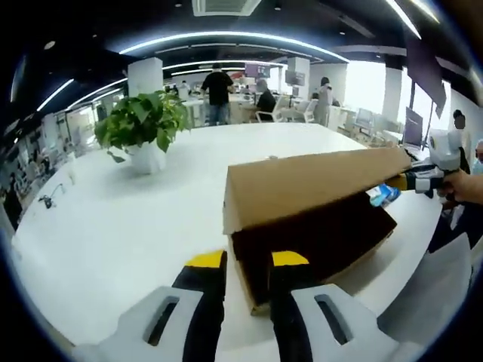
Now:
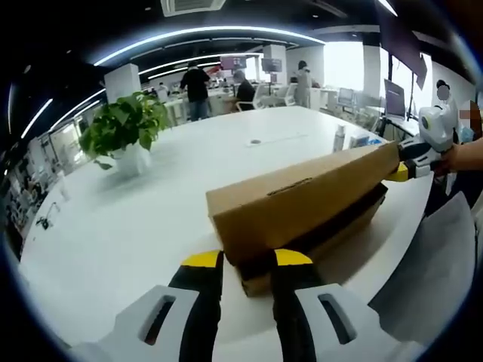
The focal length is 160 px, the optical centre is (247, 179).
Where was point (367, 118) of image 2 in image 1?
[383, 142]
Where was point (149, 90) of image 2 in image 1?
[171, 87]
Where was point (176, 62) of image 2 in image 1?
[201, 63]
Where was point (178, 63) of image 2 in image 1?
[203, 64]
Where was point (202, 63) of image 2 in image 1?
[227, 67]
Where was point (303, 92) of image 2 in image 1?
[323, 109]
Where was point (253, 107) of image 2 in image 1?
[272, 118]
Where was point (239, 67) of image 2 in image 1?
[263, 76]
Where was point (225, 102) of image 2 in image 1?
[245, 110]
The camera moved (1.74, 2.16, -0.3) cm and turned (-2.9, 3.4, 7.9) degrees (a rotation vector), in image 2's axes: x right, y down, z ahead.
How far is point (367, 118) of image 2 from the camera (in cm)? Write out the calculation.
Same point in image 1: (383, 142)
Lens distortion: too large to triangulate
Depth by eye ~ 187.5 cm
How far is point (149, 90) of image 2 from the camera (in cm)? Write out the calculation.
Same point in image 1: (171, 87)
Lens distortion: too large to triangulate
Depth by eye ~ 462.8 cm
